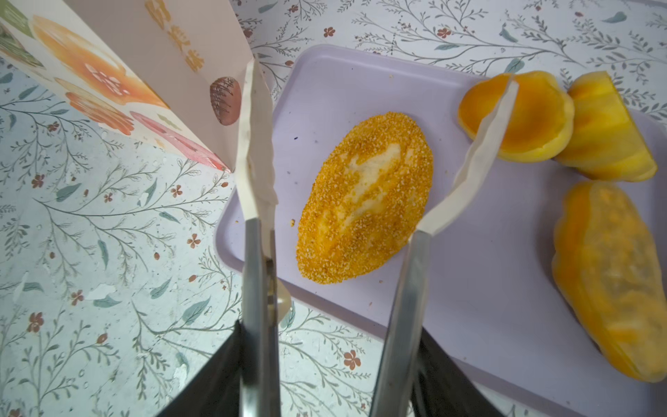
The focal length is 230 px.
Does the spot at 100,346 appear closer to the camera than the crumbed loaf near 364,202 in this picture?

no

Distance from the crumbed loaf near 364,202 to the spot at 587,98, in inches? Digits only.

7.6

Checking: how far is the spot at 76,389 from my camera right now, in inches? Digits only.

8.6

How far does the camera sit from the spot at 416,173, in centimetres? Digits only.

18.8

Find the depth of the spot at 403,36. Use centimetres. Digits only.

29.9

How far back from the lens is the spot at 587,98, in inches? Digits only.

7.3

